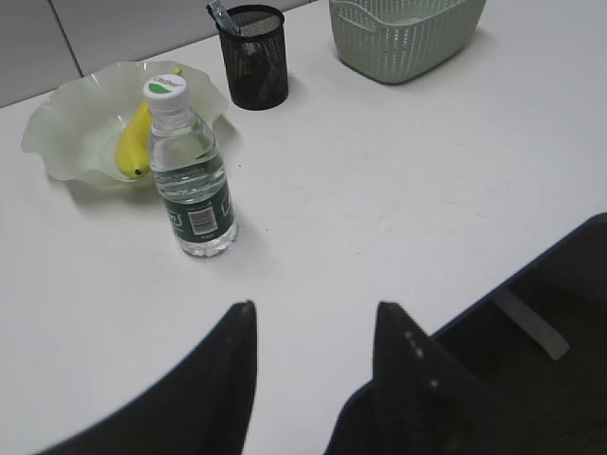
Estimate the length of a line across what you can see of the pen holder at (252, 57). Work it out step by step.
Actual size ≈ 7.4 cm
Opposite edges: (224, 59), (284, 55)
Apparent size = √((284 - 224)² + (59 - 55)²) = 60 px
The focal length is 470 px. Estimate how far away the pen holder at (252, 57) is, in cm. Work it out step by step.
Distance from the camera = focal length · actual size / apparent size = 470 · 7.4 / 60 = 58.0 cm
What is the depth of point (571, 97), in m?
0.582
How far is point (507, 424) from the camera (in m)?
0.069
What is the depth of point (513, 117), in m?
0.561
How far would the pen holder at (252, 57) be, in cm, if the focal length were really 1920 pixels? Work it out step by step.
Distance from the camera = focal length · actual size / apparent size = 1920 · 7.4 / 60 = 236.8 cm
